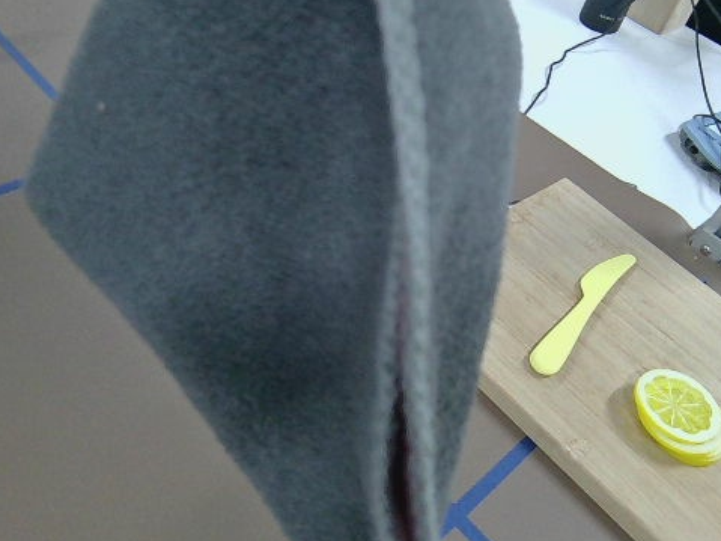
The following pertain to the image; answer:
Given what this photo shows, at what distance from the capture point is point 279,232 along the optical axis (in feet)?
0.391

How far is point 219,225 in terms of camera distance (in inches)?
4.77

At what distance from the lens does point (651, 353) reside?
0.518m

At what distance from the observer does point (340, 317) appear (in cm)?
11.8

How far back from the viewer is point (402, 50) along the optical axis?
0.102 meters

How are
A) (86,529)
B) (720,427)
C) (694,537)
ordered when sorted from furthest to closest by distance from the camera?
1. (720,427)
2. (694,537)
3. (86,529)

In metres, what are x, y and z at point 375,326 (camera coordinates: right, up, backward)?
(0.002, -0.009, -0.112)

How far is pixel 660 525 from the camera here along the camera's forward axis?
0.420 m

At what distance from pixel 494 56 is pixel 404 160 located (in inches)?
0.84

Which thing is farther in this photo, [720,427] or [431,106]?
[720,427]

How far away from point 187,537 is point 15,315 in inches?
7.60

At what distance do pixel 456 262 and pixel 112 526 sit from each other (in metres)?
0.333

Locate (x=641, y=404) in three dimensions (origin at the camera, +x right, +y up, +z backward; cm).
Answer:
(18.7, -8.9, -45.9)

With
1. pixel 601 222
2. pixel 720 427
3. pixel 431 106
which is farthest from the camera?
pixel 601 222

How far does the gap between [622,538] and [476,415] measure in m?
0.117

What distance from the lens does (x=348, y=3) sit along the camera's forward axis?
0.331 ft

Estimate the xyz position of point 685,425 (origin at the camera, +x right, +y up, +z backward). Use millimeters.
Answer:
(213, -102, -453)

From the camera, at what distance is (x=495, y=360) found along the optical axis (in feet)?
1.593

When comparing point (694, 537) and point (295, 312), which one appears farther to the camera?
point (694, 537)

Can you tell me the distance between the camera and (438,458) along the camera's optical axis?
119 mm

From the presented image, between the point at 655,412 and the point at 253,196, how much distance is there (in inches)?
16.24

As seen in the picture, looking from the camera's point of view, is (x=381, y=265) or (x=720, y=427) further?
(x=720, y=427)

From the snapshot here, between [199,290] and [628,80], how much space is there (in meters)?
1.094
